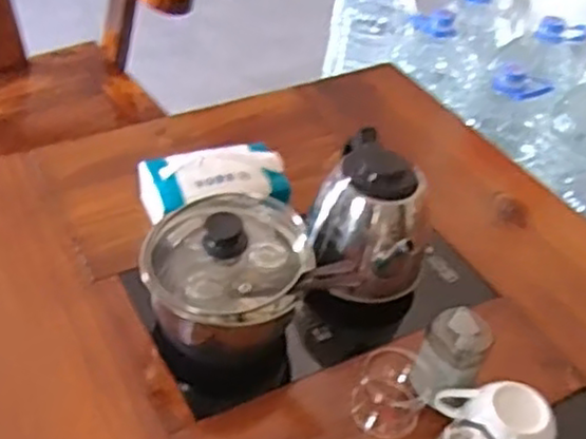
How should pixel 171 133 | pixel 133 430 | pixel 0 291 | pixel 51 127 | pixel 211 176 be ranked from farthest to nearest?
pixel 51 127, pixel 171 133, pixel 211 176, pixel 0 291, pixel 133 430

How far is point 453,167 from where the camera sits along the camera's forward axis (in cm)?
100.6

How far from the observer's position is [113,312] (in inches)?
30.16

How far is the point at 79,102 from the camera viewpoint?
1.604 meters

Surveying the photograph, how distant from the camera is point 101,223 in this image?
850mm

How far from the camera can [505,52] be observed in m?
1.998

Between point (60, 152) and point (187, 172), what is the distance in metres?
0.212

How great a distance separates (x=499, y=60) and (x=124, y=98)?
98.0 centimetres

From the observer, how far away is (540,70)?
1936mm

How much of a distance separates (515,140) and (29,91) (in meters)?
1.128

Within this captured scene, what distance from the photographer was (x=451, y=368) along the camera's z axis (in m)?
0.708

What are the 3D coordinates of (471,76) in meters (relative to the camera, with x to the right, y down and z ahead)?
(0.435, -0.354, 1.878)

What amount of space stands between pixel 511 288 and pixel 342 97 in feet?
1.280

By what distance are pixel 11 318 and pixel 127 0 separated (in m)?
1.053

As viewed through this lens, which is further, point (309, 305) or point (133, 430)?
point (309, 305)

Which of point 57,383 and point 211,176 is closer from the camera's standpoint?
point 57,383

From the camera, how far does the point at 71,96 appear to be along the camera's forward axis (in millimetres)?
1594

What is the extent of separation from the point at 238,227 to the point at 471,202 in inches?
14.32

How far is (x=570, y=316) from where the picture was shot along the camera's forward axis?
2.753 feet

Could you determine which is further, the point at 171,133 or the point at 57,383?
the point at 171,133

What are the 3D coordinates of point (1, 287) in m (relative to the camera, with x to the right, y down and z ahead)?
(-0.308, 0.073, 0.767)

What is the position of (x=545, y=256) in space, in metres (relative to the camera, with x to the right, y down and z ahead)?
(0.281, 0.041, 0.880)

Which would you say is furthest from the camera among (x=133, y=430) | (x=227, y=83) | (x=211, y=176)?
(x=227, y=83)
